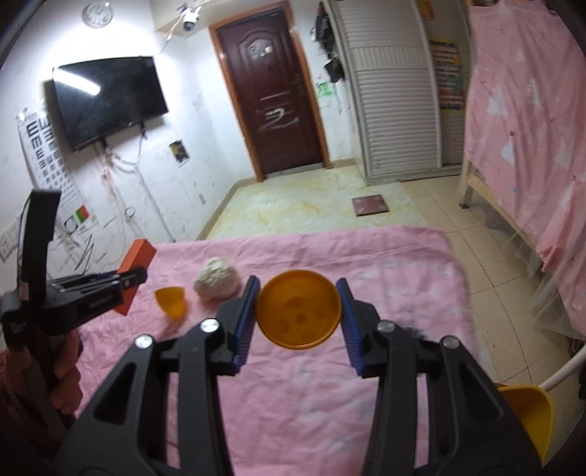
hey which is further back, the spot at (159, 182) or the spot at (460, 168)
The farther one is the spot at (460, 168).
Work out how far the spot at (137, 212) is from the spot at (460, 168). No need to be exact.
About 2.7 meters apart.
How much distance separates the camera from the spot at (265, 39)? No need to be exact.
That's 1.8 meters.
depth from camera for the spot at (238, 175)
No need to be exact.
Approximately 2.7 meters.
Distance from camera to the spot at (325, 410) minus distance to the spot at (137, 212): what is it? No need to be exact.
Around -1.1 meters, I think.
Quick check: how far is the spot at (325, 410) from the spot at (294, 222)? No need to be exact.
Approximately 1.7 meters.
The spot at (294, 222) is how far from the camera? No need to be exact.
The camera is 1.8 meters from the spot at (294, 222).
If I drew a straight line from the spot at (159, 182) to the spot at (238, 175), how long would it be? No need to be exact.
~1.3 meters
